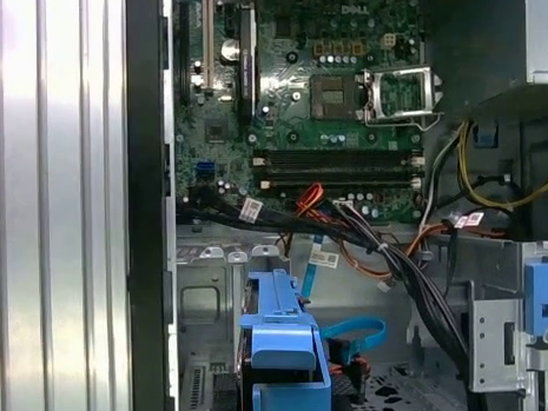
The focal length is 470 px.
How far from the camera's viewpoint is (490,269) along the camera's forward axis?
13.65 inches

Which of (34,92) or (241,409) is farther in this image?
(34,92)

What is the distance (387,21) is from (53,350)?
443 millimetres

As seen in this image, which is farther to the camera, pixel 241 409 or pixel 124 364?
pixel 124 364

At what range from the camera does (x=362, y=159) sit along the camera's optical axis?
0.441 m

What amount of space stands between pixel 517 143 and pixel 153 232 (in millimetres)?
384

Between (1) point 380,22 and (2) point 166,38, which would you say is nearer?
(2) point 166,38

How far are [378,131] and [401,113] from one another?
0.026 metres

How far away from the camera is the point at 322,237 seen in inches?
15.62

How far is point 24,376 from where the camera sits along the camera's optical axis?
1.384 ft

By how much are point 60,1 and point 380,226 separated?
368mm

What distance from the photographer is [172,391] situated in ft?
0.907

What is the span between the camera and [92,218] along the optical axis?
43.1 centimetres

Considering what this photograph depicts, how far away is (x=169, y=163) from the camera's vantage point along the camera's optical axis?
277 mm

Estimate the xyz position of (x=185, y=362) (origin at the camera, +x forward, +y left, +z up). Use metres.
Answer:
(0.432, 0.083, -0.147)

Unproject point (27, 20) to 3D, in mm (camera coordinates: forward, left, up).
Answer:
(426, 230, 173)

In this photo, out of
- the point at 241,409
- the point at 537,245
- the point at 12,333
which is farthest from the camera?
the point at 12,333

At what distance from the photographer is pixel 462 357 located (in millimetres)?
337

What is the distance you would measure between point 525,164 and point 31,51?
1.598 feet

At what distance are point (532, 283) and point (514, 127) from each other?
0.227m

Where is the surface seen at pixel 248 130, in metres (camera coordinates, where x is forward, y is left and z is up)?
(0.434, 0.024, 0.070)

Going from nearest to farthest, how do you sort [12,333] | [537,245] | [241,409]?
[241,409]
[537,245]
[12,333]

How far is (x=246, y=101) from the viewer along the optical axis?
36.5 cm
